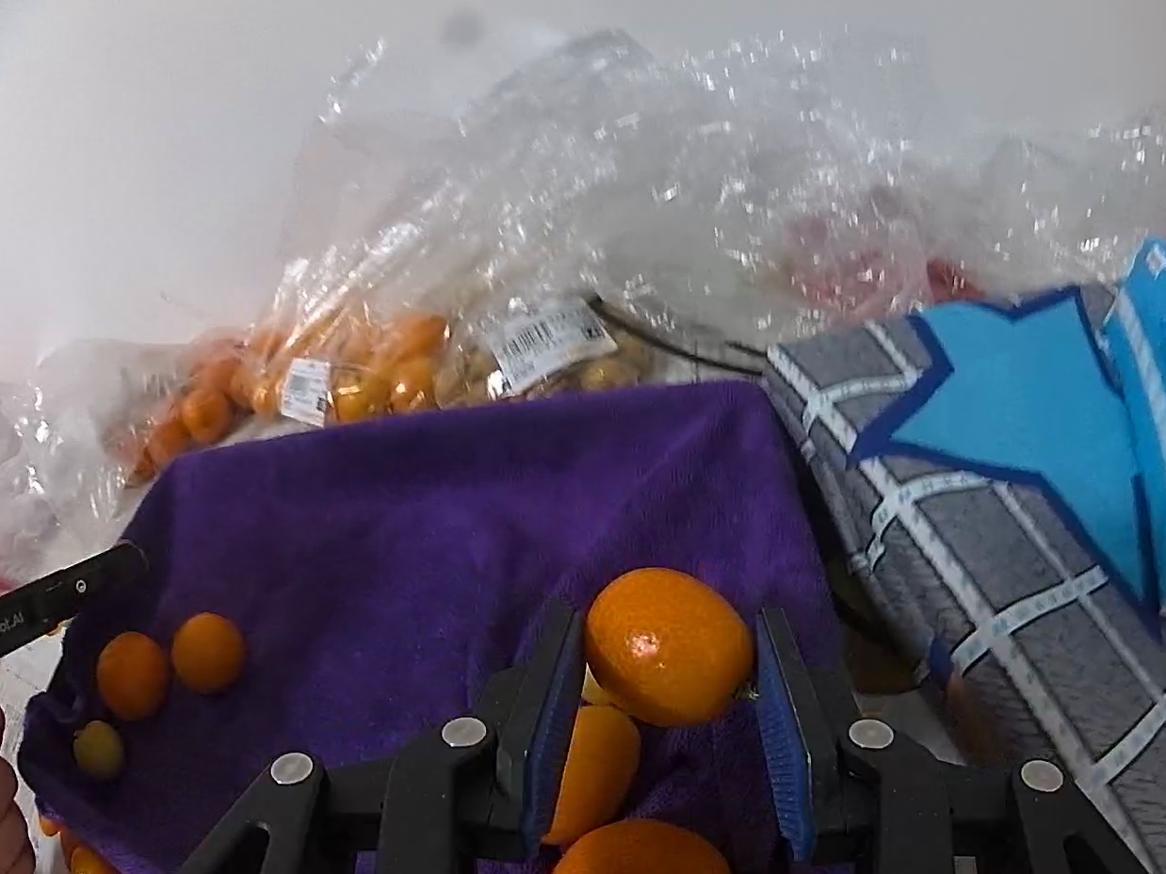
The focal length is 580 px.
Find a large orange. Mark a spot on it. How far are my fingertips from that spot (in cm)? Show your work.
Where the fingertips would meet: pixel (673, 636), depth ≈ 12.9 cm
Large orange: pixel (669, 646), depth ≈ 10.4 cm
Ahead = object depth − fingertip depth = 10.4 − 12.9 = -2.5 cm
Right of the fingertips ≈ -0.1 cm
Down from the fingertips ≈ -0.5 cm
Distance = √(ahead² + right² + down²) = √((-2.5)² + (-0.1)² + (-0.5)²) = 2.6 cm
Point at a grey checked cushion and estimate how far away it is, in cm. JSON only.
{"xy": [1128, 684], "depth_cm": 10.0}
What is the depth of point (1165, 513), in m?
0.132
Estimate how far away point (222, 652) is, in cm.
16.5
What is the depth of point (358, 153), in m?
0.293
